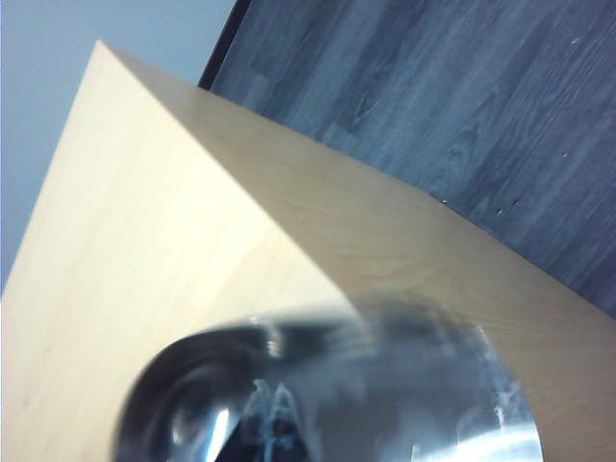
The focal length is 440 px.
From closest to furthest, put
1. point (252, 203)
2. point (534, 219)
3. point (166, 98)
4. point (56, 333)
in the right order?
point (252, 203), point (166, 98), point (56, 333), point (534, 219)

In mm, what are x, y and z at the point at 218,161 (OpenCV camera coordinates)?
(-63, -45, 289)

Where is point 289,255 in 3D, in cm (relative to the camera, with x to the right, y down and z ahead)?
(-1.2, 1.3, 22.3)

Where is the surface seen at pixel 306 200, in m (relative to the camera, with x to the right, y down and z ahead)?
(-0.005, -0.021, 0.317)

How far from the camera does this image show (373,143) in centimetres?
119.1

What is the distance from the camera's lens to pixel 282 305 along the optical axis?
0.726 ft

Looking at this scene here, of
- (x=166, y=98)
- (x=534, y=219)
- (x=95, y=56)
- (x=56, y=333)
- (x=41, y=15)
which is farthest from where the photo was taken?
(x=41, y=15)

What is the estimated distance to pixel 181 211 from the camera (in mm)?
305

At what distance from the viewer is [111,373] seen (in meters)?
0.337

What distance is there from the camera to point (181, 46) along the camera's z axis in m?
1.621

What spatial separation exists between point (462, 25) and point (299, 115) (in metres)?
0.543

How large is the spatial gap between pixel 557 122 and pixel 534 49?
0.179m

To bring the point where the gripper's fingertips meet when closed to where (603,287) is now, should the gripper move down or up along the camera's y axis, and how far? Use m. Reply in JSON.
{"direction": "down", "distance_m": 0.068}

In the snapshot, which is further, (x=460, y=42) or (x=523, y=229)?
(x=460, y=42)

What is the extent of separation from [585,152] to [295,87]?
2.926 feet

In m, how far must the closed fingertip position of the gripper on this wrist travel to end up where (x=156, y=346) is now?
0.229

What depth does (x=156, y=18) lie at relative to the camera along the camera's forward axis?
1.525 m

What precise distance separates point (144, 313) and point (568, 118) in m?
0.895

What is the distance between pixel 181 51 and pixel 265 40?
1.039ft

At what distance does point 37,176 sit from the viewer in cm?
155.3

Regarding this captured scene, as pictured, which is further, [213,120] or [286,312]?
[213,120]

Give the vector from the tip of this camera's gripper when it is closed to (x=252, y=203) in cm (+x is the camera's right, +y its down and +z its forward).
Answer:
(-2.6, -5.2, 15.5)

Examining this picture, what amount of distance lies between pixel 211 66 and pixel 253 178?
157.1 centimetres

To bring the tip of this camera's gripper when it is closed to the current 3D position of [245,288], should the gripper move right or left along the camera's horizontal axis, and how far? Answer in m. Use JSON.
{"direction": "left", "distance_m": 0.029}

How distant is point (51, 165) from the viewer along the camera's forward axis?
0.529 metres

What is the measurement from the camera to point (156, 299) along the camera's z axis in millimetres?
308

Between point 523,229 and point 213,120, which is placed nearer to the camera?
point 213,120
